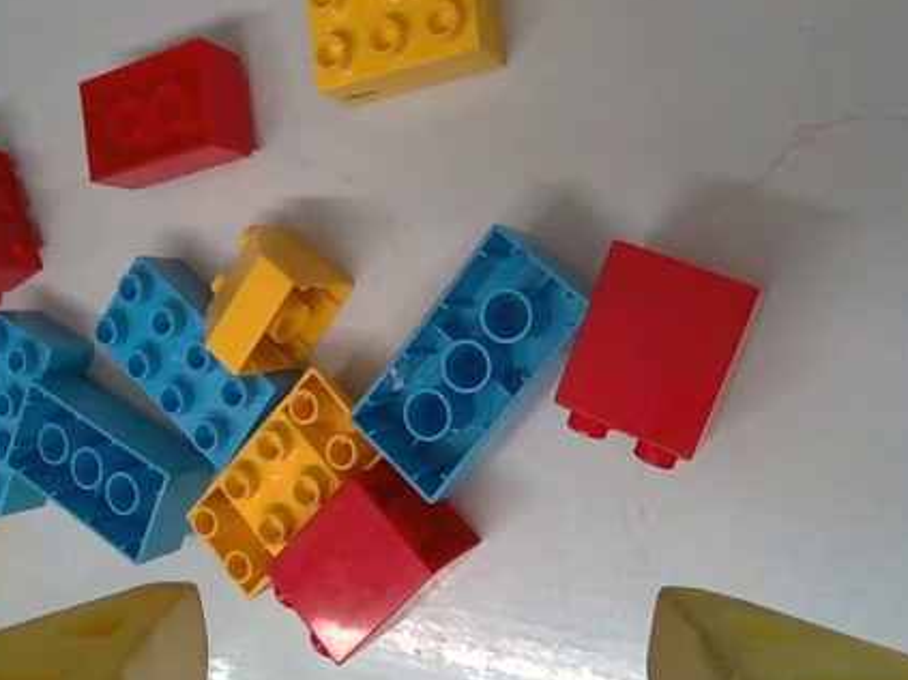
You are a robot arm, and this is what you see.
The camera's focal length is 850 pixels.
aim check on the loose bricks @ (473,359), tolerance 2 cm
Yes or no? No.
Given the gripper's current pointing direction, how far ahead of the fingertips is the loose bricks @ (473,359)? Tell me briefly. 11 cm more.
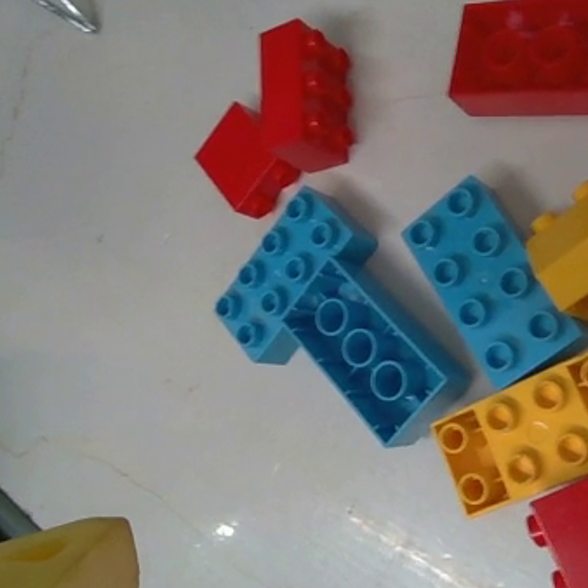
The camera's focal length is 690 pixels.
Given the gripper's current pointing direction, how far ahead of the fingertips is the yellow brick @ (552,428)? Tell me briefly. 9 cm more.
